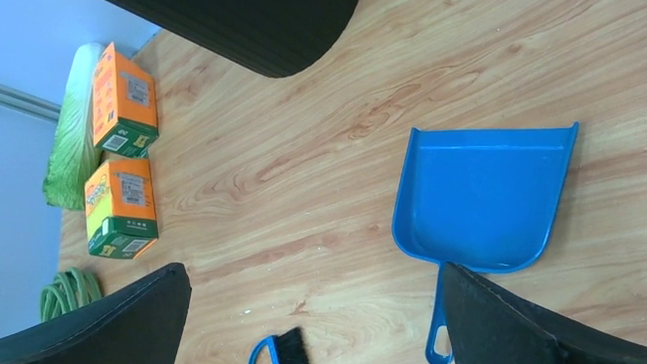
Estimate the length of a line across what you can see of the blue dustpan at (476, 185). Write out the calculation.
Real span ≈ 11.9 cm
Edges: (402, 170), (557, 203)
Span in pixels = √((557 − 402)² + (203 − 170)²) = 158 px
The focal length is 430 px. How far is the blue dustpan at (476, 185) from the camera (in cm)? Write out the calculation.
Distance = focal length × real span ÷ span in pixels = 430 × 11.9 ÷ 158 = 32.4 cm
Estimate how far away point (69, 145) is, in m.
0.711
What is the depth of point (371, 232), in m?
0.386
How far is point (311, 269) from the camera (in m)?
0.423
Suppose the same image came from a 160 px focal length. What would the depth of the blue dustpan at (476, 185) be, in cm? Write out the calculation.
Distance = focal length × real span ÷ span in pixels = 160 × 11.9 ÷ 158 = 12.1 cm
